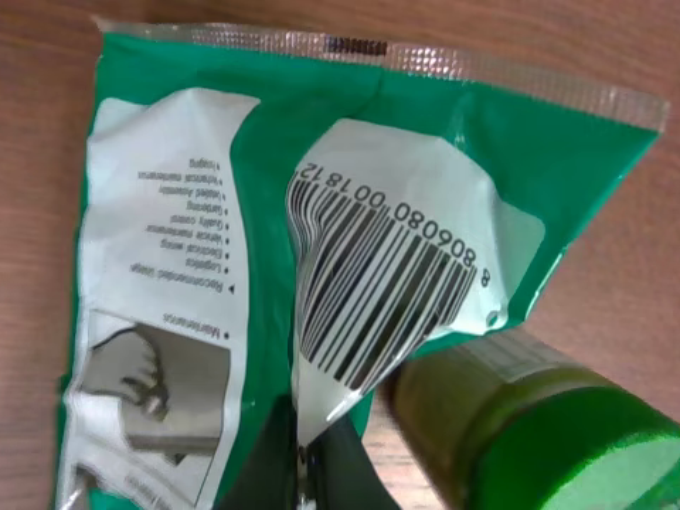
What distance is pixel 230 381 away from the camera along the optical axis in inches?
5.06

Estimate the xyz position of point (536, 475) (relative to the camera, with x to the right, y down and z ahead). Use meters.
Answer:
(0.038, 0.043, 0.092)

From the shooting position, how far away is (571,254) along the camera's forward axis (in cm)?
20.0

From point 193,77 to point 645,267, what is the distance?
203mm

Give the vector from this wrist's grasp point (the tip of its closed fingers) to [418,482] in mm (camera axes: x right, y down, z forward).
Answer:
(40, 65, 106)

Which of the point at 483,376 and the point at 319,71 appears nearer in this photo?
the point at 483,376

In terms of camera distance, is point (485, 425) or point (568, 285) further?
point (568, 285)

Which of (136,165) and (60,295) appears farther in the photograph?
(60,295)

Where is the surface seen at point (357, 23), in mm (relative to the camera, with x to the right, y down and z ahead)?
(6, -81, 161)

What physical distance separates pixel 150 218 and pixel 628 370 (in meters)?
0.218

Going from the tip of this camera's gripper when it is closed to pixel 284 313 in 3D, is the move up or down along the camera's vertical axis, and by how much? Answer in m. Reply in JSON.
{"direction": "up", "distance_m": 0.019}

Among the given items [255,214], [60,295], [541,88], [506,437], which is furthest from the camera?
[541,88]

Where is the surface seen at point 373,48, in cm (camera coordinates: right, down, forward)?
(1.1, -6.9, 15.4)

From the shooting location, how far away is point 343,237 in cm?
10.4

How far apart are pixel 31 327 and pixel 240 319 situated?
8.5 centimetres

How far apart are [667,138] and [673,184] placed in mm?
21

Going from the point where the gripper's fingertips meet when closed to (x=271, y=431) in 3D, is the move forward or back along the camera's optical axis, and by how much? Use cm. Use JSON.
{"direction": "back", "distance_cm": 1.8}

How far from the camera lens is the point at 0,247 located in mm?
147

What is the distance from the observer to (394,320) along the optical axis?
97 millimetres

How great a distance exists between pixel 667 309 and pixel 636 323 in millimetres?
17

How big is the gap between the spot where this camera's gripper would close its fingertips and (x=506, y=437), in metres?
0.042

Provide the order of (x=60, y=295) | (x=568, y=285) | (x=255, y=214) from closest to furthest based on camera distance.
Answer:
1. (x=255, y=214)
2. (x=60, y=295)
3. (x=568, y=285)

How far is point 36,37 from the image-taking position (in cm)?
13.9

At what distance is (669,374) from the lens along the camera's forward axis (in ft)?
0.740

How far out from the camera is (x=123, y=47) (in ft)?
0.445

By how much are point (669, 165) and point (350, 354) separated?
0.186m

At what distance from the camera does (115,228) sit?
0.134 m
